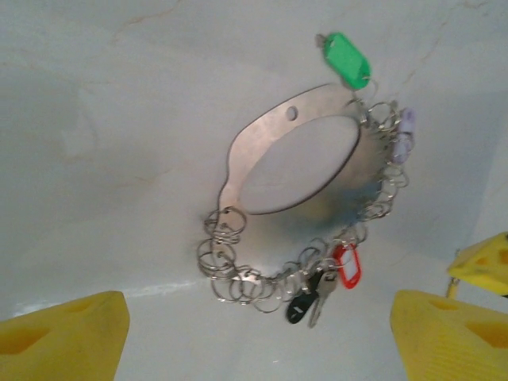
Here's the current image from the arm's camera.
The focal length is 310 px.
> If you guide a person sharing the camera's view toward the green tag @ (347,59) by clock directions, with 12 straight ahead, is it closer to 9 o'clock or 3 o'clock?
3 o'clock
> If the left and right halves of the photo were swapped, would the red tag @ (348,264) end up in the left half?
yes
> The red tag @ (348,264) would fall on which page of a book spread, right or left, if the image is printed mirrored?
left
